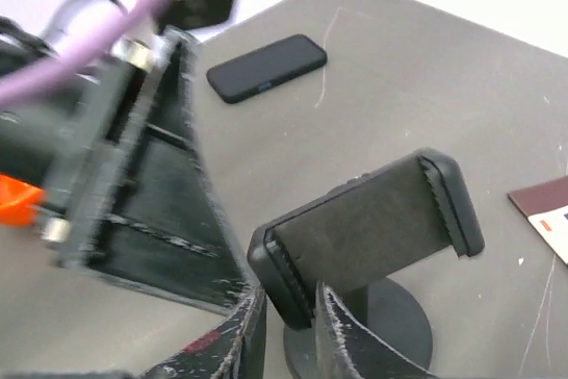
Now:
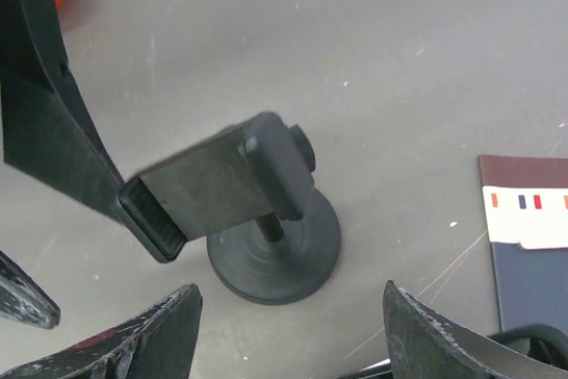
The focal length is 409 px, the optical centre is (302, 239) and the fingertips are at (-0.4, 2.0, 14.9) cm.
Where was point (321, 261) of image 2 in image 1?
[416, 343]
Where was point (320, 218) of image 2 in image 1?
[396, 299]
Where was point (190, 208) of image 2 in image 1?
[329, 262]
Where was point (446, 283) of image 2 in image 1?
[550, 318]
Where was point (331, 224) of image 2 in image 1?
[408, 303]
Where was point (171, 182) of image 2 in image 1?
[313, 231]
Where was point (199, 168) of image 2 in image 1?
[352, 209]
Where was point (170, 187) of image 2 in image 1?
[310, 238]
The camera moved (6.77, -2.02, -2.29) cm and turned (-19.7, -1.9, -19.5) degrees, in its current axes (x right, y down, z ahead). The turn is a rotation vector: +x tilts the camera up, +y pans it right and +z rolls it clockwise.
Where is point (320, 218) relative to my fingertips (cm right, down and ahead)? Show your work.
Match in image 1: (396, 299)
Lens distortion: small
With the camera's turn undone = (396, 299) rotated by (19.7, 1.9, 19.5) degrees = (408, 190)
Shift in x = 408 − 320 = 88 px
Pixels from centre = 408 − 302 = 106 px
Depth = (focal length × move right − pixels from centre × move ahead) ÷ shift = (409 × 6.77 − 106 × (-2.29)) ÷ 88 = (2768.93 − (-242.74)) ÷ 88 = 3011.67 ÷ 88 = 34.2 cm
Right of the camera = (x − centre x) × depth ÷ focal length = (320 − 302) × 34.2 ÷ 409 = 1.5 cm
Down from the camera = (y − centre y) × depth ÷ focal length = (218 − 239) × 34.2 ÷ 409 = -1.8 cm
From the fingertips = (right, down, depth) − fingertips = (1.5, -1.8, 34.2) − (-0.4, 2.0, 14.9) = (1.9, -3.8, 19.3) cm
Between the fingers? no
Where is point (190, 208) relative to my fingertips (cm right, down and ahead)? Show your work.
Match in image 1: (329, 262)
Lens distortion: small
With the camera's turn undone = (329, 262) rotated by (19.7, 1.9, 19.5) degrees = (359, 131)
Shift in x = 359 − 190 = 169 px
Pixels from centre = 359 − 302 = 57 px
Depth = (focal length × move right − pixels from centre × move ahead) ÷ shift = (409 × 6.77 − 57 × (-2.29)) ÷ 169 = (2768.93 − (-130.53)) ÷ 169 = 2899.46 ÷ 169 = 17.2 cm
Right of the camera = (x − centre x) × depth ÷ focal length = (190 − 302) × 17.2 ÷ 409 = -4.7 cm
Down from the camera = (y − centre y) × depth ÷ focal length = (208 − 239) × 17.2 ÷ 409 = -1.3 cm
From the fingertips = (right, down, depth) − fingertips = (-4.7, -1.3, 17.2) − (-0.4, 2.0, 14.9) = (-4.3, -3.3, 2.3) cm
Between the fingers? no
